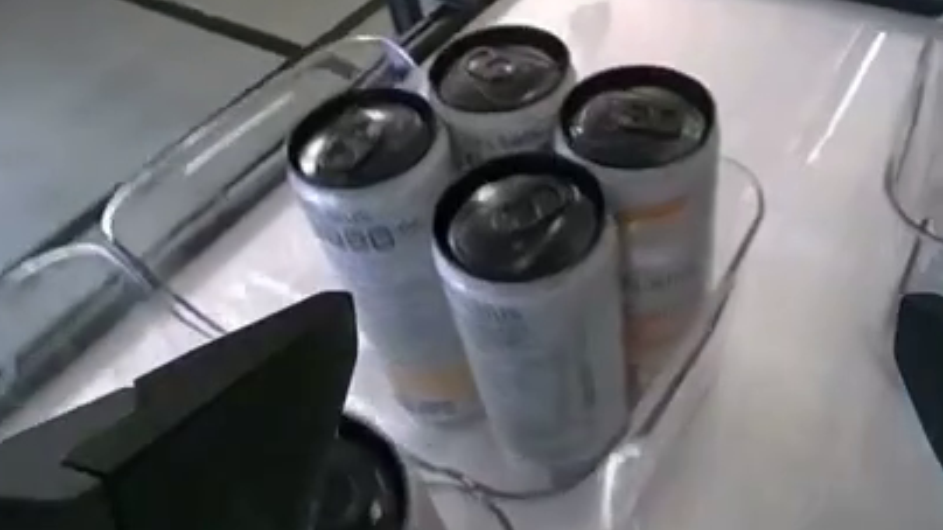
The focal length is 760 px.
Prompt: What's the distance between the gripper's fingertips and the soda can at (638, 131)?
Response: 6.1 inches

